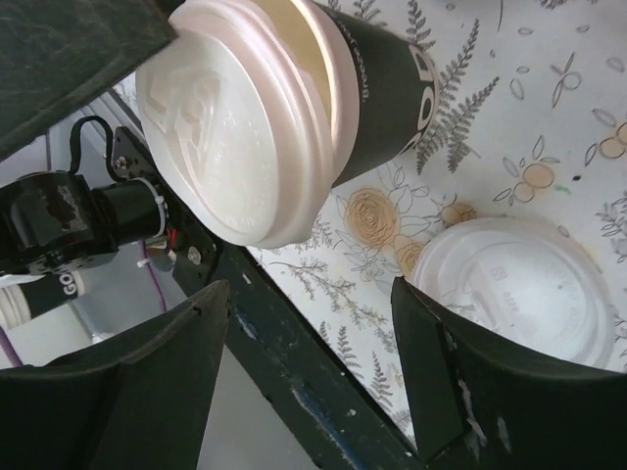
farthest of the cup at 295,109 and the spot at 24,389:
The cup at 295,109.
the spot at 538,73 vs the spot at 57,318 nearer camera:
The spot at 538,73.
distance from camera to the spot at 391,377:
0.276 m.
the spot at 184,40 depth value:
0.118 m.
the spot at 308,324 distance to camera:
0.325 m.
